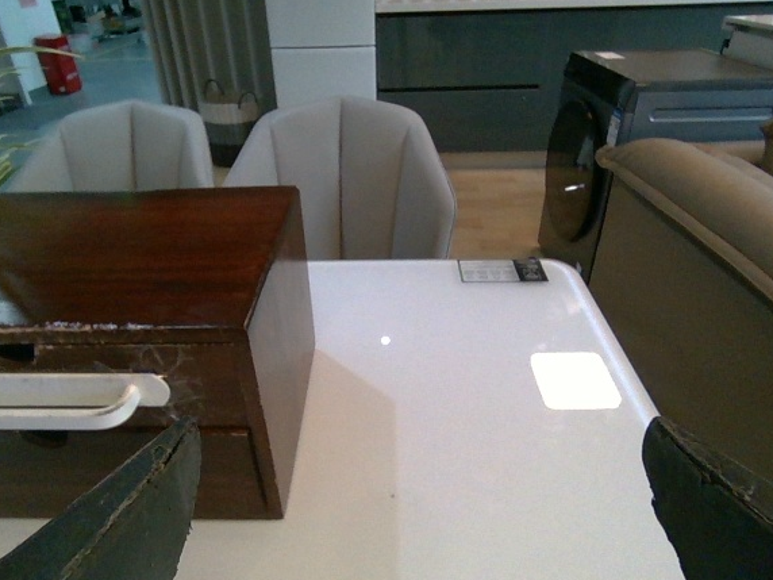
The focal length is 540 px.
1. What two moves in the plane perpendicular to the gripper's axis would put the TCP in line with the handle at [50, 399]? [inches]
9.3 inches left, 6.7 inches down
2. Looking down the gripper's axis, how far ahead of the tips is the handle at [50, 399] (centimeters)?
21.9 centimeters
